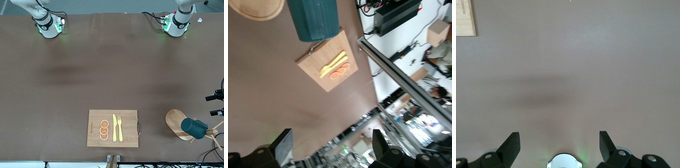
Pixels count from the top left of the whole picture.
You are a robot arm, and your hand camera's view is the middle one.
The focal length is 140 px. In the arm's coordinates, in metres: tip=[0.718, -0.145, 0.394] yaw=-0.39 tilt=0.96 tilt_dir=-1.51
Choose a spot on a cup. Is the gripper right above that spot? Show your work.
Cup: pixel (315, 17)
Going straight down, the gripper lands at: (259, 14)
Error right in the picture ≈ 0.056 m
Error up in the picture ≈ 0.076 m (measured in the arm's xy plane; from this camera angle, the point appears below the landing spot)
Picture right, in the arm's axes = (cos(yaw), sin(yaw)) = (cos(-0.39), sin(-0.39)) = (0.925, -0.380)
Picture up, in the arm's axes = (-sin(yaw), cos(yaw)) = (0.380, 0.925)
Move = error right × picture right + error up × picture up = 0.056 × (0.925, -0.380) + 0.076 × (0.380, 0.925) = (0.081, 0.049) m
New position = tip + move = (0.718, -0.145) + (0.081, 0.049) = (0.799, -0.096) m
Length of the move = √(0.081² + 0.049²) = 0.095 m
Lined up (within 0.02 m)? 0.095 ≥ 0.02, so no
